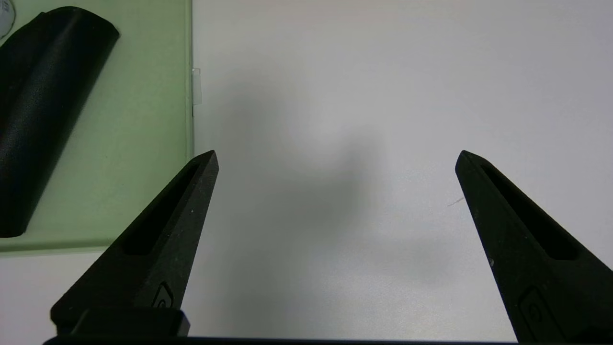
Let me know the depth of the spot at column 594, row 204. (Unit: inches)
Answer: Somewhere near 8.7 inches.
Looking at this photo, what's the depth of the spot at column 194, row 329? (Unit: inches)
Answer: Estimated at 9.0 inches.
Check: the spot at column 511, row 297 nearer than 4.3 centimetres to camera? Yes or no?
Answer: no
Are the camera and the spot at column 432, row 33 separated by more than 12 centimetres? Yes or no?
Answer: yes
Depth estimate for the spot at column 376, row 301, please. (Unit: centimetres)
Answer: Roughly 22.2 centimetres.
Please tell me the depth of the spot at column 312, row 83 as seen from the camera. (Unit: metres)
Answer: Around 0.248 metres.
